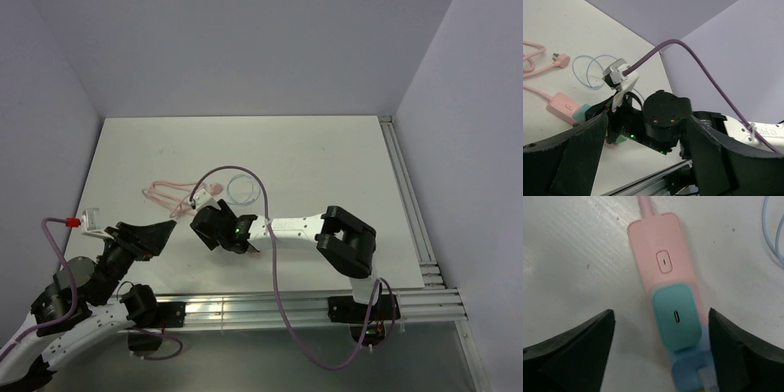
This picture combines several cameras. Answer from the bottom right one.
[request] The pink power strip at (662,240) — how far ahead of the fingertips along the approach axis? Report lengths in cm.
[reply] 5.8 cm
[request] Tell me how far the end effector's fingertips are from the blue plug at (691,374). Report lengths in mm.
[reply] 44 mm
